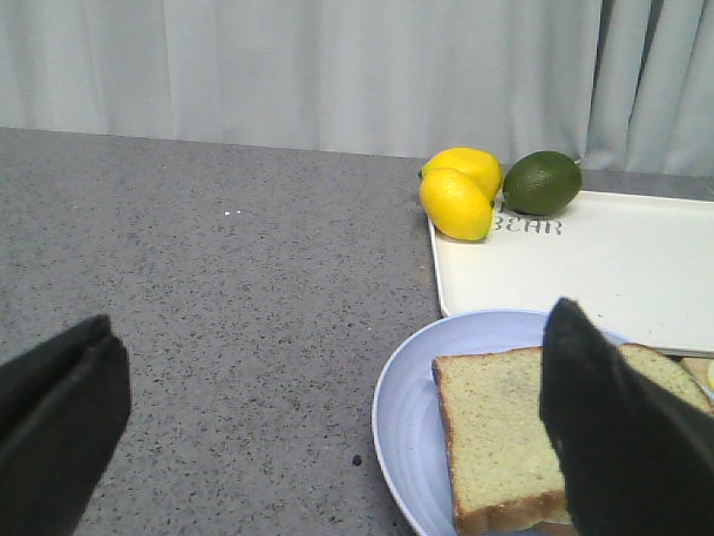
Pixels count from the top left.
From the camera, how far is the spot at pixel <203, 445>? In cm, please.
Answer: 35.2 cm
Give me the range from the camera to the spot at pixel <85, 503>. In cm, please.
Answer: 9.1 cm
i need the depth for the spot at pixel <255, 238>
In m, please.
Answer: 0.550 m
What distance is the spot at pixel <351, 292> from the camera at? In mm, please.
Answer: 489 mm
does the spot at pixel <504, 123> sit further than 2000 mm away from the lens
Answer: no
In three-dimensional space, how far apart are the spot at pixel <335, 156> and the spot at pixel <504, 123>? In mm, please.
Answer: 220 mm
